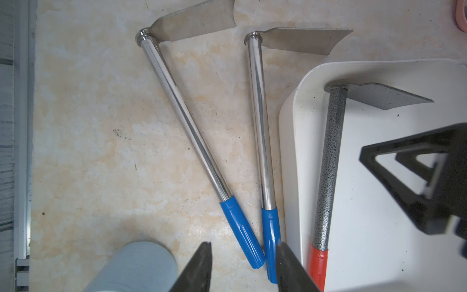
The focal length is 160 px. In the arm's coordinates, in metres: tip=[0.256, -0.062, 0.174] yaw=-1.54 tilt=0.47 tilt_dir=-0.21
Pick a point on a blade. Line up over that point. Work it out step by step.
Blade: at (208, 17)
Spot straight below the gripper: (224, 186)
Gap right in the image ~ -0.021 m
Gap up in the image ~ 0.217 m
Image right, in the arm's axes = (cos(yaw), sin(yaw)) = (cos(-1.54), sin(-1.54)) = (0.031, -1.000)
Image up, in the arm's axes = (-sin(yaw), cos(yaw)) = (1.000, 0.031)
Move = gap right * image right + gap up * image up = -0.021 * (0.031, -1.000) + 0.217 * (1.000, 0.031) = (0.216, 0.028) m
Goal = tip + move = (0.256, -0.062) + (0.216, 0.028) = (0.472, -0.034) m
Length of the move = sqrt(0.216**2 + 0.028**2) = 0.218 m
Lined up before the move (within 0.02 m)? 0.218 >= 0.02, so no
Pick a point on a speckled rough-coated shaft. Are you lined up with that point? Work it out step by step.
Speckled rough-coated shaft: at (338, 94)
Spot straight below the gripper: (224, 186)
Gap right in the image ~ 0.154 m
Gap up in the image ~ 0.119 m
Image right, in the arm's axes = (cos(yaw), sin(yaw)) = (cos(-1.54), sin(-1.54)) = (0.031, -1.000)
Image up, in the arm's axes = (-sin(yaw), cos(yaw)) = (1.000, 0.031)
Move = gap right * image right + gap up * image up = 0.154 * (0.031, -1.000) + 0.119 * (1.000, 0.031) = (0.124, -0.150) m
Goal = tip + move = (0.256, -0.062) + (0.124, -0.150) = (0.380, -0.212) m
Length of the move = sqrt(0.124**2 + (-0.150)**2) = 0.195 m
Lined up (within 0.02 m)? 0.195 >= 0.02, so no
